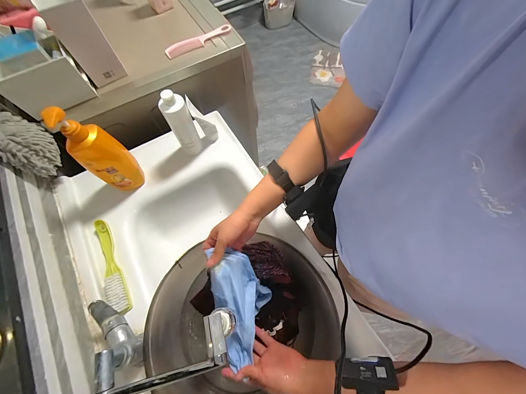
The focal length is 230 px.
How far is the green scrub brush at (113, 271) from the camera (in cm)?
54.0
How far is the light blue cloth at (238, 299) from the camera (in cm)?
46.1
